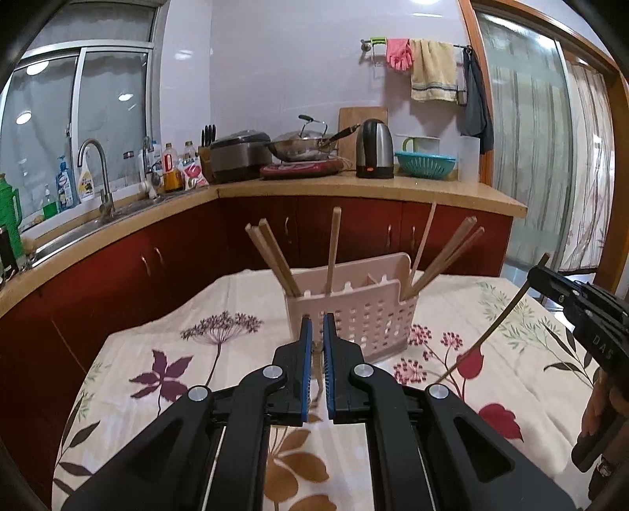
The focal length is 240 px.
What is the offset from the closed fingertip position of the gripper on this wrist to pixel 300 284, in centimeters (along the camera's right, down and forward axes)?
(-1.9, -0.9, 17.7)

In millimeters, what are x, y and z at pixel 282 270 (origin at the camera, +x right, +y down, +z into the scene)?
(-32, 6, 225)

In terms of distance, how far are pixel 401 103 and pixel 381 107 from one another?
0.363 ft

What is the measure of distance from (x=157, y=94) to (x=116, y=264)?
116.4cm

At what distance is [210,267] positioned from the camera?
93.3cm

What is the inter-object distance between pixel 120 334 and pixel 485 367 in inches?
27.83

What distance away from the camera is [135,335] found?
0.39m

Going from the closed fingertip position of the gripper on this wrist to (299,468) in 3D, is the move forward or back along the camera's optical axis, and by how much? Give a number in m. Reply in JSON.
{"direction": "forward", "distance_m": 0.065}

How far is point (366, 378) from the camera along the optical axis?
71mm

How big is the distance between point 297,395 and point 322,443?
0.754 ft

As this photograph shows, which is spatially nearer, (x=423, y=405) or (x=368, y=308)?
(x=423, y=405)

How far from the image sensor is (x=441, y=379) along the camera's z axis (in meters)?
0.28

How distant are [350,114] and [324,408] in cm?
125.5

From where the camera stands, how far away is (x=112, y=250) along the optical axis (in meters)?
0.51

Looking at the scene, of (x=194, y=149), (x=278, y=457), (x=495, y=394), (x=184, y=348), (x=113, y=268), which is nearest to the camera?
(x=278, y=457)

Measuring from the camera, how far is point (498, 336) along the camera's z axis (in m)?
0.34

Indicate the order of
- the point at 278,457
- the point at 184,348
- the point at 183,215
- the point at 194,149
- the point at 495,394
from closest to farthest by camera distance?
1. the point at 278,457
2. the point at 495,394
3. the point at 184,348
4. the point at 183,215
5. the point at 194,149

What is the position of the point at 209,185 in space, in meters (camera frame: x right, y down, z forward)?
(-0.504, -0.372, 1.016)

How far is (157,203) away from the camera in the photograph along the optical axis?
0.73 m

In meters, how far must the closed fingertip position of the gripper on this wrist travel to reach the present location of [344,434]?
0.20

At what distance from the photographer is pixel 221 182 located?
40.92 inches

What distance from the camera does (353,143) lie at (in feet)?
3.60

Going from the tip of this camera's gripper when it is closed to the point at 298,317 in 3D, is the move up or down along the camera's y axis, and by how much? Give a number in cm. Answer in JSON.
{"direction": "down", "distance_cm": 2.5}

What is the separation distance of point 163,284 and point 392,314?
0.74 meters

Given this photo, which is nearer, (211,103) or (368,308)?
(368,308)

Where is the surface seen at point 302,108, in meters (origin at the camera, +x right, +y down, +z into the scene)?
(-0.077, -0.876, 1.150)

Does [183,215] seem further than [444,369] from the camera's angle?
Yes
